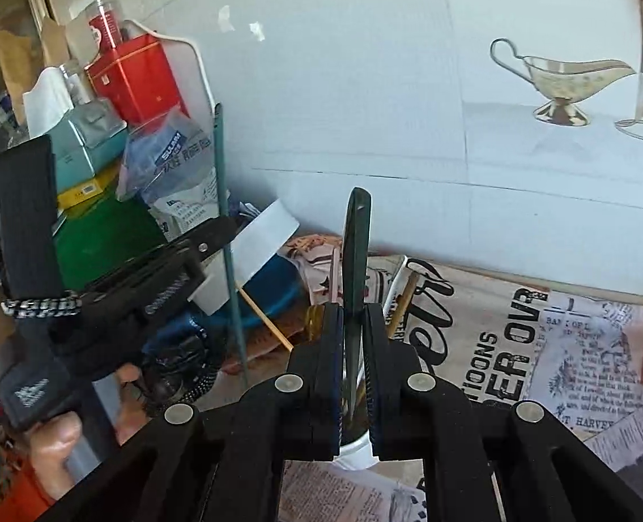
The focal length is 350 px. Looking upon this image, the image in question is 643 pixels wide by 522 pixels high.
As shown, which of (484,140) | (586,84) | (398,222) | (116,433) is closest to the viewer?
(116,433)

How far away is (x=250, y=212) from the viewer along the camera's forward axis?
438 millimetres

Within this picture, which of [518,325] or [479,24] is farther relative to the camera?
[518,325]

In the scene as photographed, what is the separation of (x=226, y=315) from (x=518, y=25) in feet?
1.584

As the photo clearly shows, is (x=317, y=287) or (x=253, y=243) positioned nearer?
(x=253, y=243)

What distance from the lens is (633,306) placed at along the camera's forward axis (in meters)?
0.287

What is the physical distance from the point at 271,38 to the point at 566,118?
32.8 centimetres

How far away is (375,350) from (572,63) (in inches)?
11.40

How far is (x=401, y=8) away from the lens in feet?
0.818

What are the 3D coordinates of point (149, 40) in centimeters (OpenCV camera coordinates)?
(-27.3, -32.7, 41.0)

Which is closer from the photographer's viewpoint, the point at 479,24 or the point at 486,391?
the point at 479,24

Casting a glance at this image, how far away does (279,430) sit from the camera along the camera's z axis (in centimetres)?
7.0

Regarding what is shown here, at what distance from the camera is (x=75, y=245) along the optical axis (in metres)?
0.389

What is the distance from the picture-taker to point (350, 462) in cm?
30.3

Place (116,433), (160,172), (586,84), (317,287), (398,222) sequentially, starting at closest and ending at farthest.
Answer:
(116,433) < (586,84) < (160,172) < (398,222) < (317,287)

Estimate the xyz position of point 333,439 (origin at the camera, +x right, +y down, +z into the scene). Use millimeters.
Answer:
(2, 39, 70)

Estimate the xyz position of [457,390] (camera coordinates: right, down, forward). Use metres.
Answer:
(0.032, 0.032, 0.075)

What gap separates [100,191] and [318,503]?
20.12 inches

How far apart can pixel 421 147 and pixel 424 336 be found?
0.235 m

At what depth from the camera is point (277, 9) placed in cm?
31.0

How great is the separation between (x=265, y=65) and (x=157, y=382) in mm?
438

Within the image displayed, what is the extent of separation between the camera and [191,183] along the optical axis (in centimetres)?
43.0

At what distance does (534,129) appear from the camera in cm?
26.5
